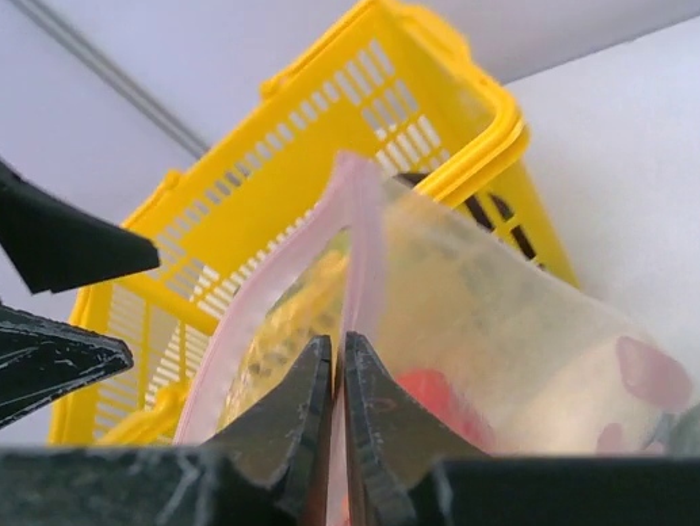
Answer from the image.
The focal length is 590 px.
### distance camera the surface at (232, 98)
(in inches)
roughly 35.2 in

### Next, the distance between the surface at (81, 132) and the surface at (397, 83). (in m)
roughly 0.543 m

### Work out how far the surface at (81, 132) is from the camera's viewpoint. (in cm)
roughly 89.4 cm

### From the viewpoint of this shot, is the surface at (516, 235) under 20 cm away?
no

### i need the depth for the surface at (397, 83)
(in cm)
roughly 61.1 cm

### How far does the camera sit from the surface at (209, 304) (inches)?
roughly 28.5 in

